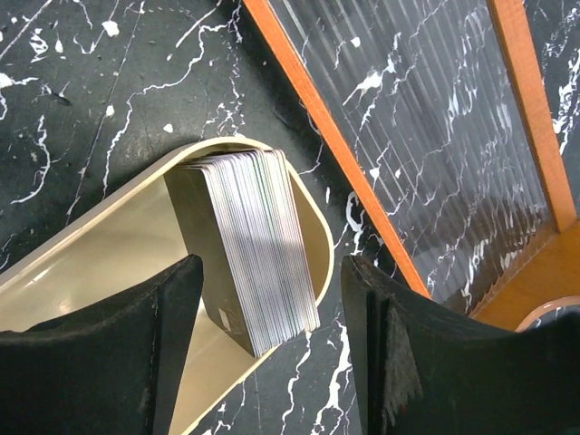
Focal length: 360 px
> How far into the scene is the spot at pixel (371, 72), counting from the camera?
roughly 0.226 m
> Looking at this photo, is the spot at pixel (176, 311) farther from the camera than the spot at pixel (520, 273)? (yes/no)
no
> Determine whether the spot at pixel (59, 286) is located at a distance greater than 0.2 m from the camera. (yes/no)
no
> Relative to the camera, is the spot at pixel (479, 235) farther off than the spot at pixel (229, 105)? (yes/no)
yes
